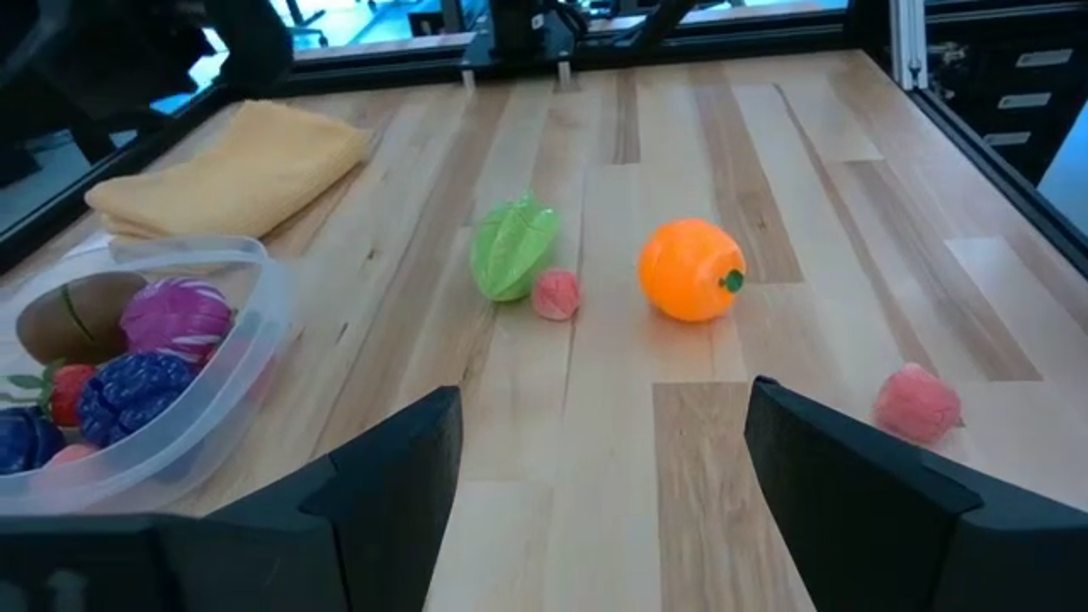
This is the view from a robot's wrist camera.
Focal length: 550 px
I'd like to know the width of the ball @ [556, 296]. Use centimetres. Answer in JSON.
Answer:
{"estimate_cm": 2.8}
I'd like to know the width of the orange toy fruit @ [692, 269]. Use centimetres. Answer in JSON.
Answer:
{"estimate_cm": 5.4}
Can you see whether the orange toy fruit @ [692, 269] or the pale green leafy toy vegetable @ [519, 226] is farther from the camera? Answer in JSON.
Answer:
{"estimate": "pale green leafy toy vegetable"}
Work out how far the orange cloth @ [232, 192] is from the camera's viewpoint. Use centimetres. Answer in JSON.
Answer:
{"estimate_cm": 43.0}
